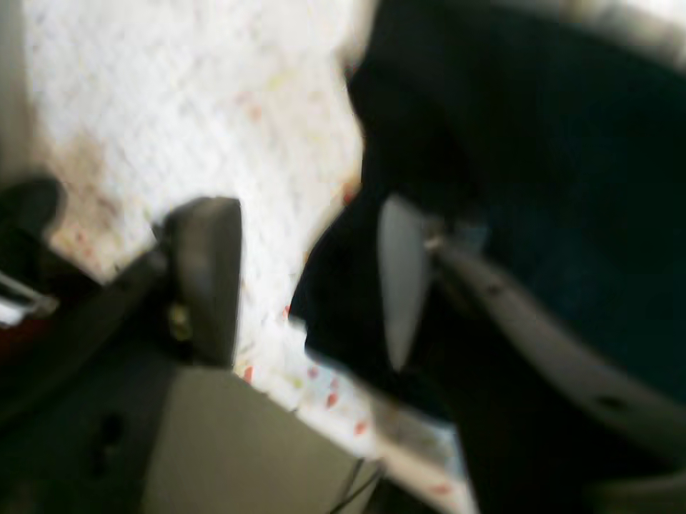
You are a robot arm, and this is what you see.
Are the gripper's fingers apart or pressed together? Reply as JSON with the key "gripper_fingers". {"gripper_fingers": "apart"}
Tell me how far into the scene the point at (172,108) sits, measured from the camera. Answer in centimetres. Roughly 29.9 centimetres from the viewpoint.
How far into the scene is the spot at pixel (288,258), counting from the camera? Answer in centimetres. Roughly 27.6 centimetres from the viewpoint.
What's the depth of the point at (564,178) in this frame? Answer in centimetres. Maybe 18.4 centimetres.
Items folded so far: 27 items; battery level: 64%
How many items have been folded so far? So far, 27 items have been folded.
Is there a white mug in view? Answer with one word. No
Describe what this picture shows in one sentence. A blurry close-up shows dark gripper fingers over a dark, cloth-like item lying on a pale surface speckled with small coloured marks.
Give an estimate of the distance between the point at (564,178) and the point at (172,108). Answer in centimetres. Roughly 27.3 centimetres in a straight line.
